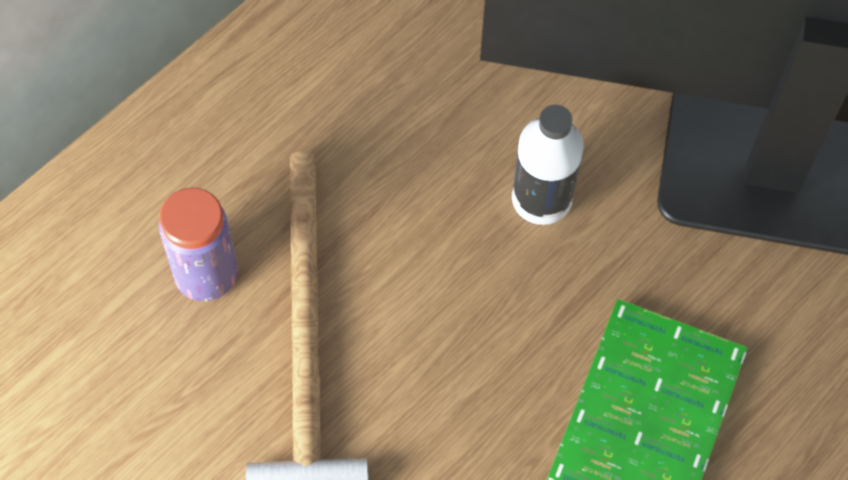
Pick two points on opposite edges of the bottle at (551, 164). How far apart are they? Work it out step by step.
Physical span ~ 5.8 cm
Endpoints: (517, 158), (578, 170)
Span in pixels = sqrt((578 - 517)**2 + (170 - 158)**2) = 62 px
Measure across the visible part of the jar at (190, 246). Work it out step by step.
Physical span ~ 6.1 cm
Endpoints: (166, 253), (230, 235)
Span in pixels = sqrt((230 - 166)**2 + (253 - 235)**2) = 66 px
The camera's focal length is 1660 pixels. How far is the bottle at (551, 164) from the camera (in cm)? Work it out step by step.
Depth = focal length * physical span / span in pixels = 1660 * 5.8 / 62 = 155.3 cm
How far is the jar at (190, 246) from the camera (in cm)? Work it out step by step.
Depth = focal length * physical span / span in pixels = 1660 * 6.1 / 66 = 153.4 cm
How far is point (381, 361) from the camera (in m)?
1.59
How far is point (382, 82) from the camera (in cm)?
171.9
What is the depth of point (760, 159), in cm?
161.4
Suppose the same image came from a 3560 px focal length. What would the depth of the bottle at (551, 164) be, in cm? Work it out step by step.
Depth = focal length * physical span / span in pixels = 3560 * 5.8 / 62 = 333.0 cm
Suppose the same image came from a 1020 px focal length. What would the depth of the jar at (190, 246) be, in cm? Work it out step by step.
Depth = focal length * physical span / span in pixels = 1020 * 6.1 / 66 = 94.3 cm
